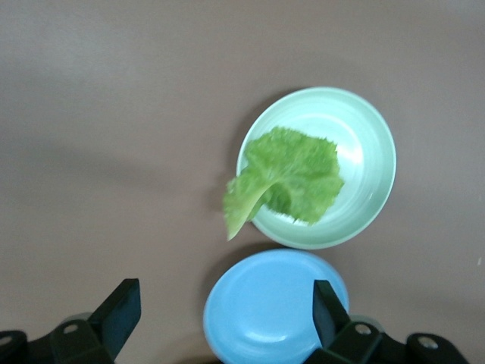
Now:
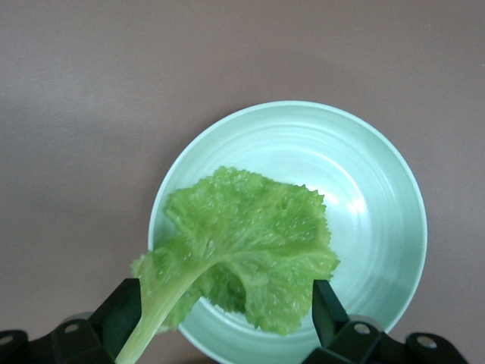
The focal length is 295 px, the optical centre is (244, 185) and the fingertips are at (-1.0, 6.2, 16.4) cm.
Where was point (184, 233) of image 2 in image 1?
[256, 166]
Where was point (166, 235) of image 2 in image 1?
[246, 167]
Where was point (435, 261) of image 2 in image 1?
[399, 183]
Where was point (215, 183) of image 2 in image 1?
[272, 136]
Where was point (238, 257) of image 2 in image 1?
[287, 180]
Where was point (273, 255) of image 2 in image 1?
[307, 179]
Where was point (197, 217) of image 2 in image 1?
[263, 156]
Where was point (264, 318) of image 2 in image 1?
[300, 215]
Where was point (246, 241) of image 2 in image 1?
[291, 171]
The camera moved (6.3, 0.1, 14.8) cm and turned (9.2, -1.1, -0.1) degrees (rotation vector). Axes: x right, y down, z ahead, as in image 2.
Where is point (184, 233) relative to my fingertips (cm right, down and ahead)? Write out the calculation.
Match in image 1: (256, 166)
Lens distortion: small
With the camera's turn undone = (256, 166) rotated by (-9.2, 1.1, 0.1) degrees = (262, 214)
Disparity in x = 262 - 184 = 78 px
Pixels from centre = 262 - 244 = 18 px
Depth = (focal length * move right - pixels from centre * move ahead) / disparity = (295 * 6.3 - 18 * 14.8) / 78 = (1858.5 - 266.4) / 78 = 1592.1 / 78 = 20.4 cm
Right of the camera = (x - centre x) * depth / focal length = (184 - 244) * 20.4 / 295 = -4.1 cm
Down from the camera = (y - centre y) * depth / focal length = (233 - 185) * 20.4 / 295 = 3.3 cm
From the fingertips = (right, down, depth) - fingertips = (-4.1, 3.3, 20.4) - (-1.0, 6.2, 16.4) = (-3.1, -2.9, 4.0) cm
Between the fingers? no
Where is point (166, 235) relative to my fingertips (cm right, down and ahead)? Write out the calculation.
Match in image 1: (246, 167)
Lens distortion: small
With the camera's turn undone = (246, 167) rotated by (-9.2, 1.1, 0.1) degrees = (252, 214)
Disparity in x = 252 - 166 = 86 px
Pixels from centre = 252 - 244 = 8 px
Depth = (focal length * move right - pixels from centre * move ahead) / disparity = (295 * 6.3 - 8 * 14.8) / 86 = (1858.5 - 118.4) / 86 = 1740.1 / 86 = 20.2 cm
Right of the camera = (x - centre x) * depth / focal length = (166 - 244) * 20.2 / 295 = -5.3 cm
Down from the camera = (y - centre y) * depth / focal length = (235 - 185) * 20.2 / 295 = 3.4 cm
From the fingertips = (right, down, depth) - fingertips = (-5.3, 3.4, 20.2) - (-1.0, 6.2, 16.4) = (-4.3, -2.8, 3.8) cm
Between the fingers? no
